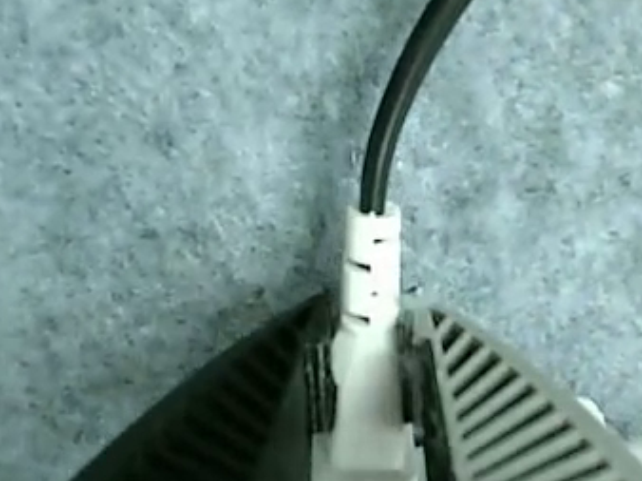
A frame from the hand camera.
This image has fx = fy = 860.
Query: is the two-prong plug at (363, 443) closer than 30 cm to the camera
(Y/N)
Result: Y
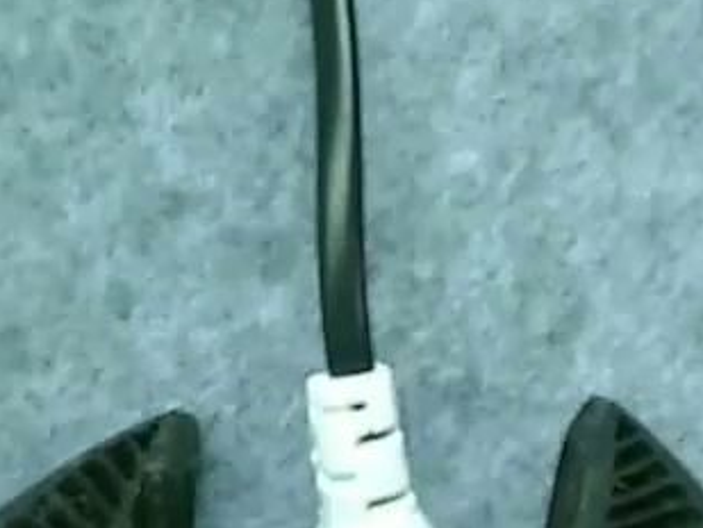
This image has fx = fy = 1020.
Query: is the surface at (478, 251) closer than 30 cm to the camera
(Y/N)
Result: Y
